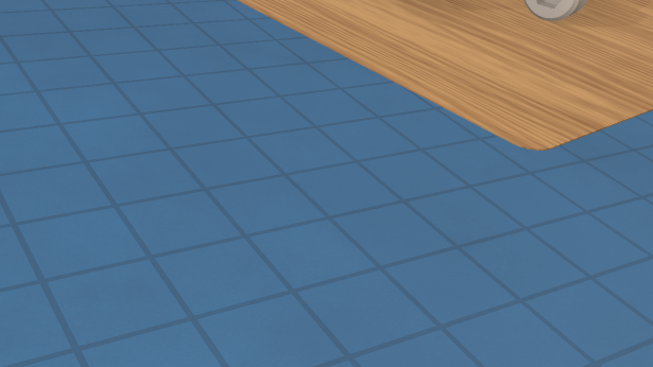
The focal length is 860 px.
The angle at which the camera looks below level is 29 degrees.
